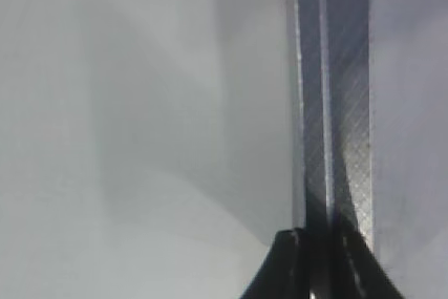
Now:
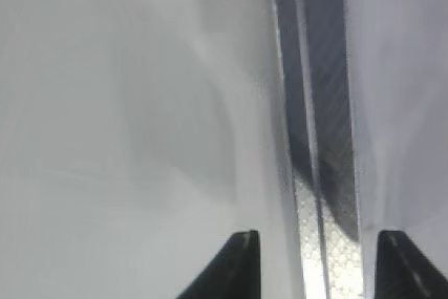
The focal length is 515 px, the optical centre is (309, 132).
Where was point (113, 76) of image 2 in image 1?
[102, 46]
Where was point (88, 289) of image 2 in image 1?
[62, 292]
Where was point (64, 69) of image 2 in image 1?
[45, 35]
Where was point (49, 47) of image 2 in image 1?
[29, 8]
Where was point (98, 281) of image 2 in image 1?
[73, 284]
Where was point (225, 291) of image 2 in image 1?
on the gripper
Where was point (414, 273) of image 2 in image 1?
on the gripper
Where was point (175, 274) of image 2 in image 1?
[163, 278]
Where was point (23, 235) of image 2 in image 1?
out of view
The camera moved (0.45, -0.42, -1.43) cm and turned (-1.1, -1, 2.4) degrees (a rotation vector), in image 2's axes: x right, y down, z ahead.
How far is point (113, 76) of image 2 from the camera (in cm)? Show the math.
Same point in image 1: (102, 46)
Lens distortion: small
Without the rotation = (102, 46) rotated by (1.1, 1, -2.4) degrees = (108, 45)
Parallax in y = 45 - 76 = -31 px
Pixels from centre = 45 - 132 = -87 px
Depth = (focal length * move down - pixels from centre * move ahead) / parallax = (515 * (-0.42) - (-87) * (-1.43)) / (-31) = (-216.3 - 124.41) / (-31) = -340.71 / (-31) = 11.0 cm
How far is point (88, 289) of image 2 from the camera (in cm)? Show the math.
Same point in image 1: (62, 292)
Lens distortion: small
Without the rotation = (62, 292) rotated by (1.1, 1, -2.4) degrees = (81, 290)
Parallax in x = 81 - 88 = -7 px, too small to triangulate
Depth ~ 12.5 cm
